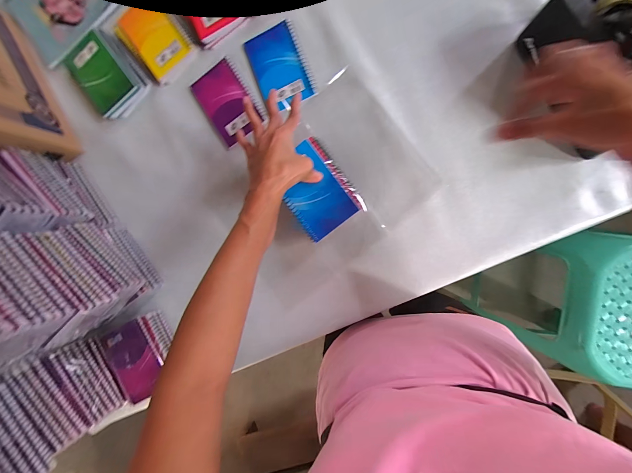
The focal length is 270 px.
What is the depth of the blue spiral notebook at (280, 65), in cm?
44.8
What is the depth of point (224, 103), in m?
0.46
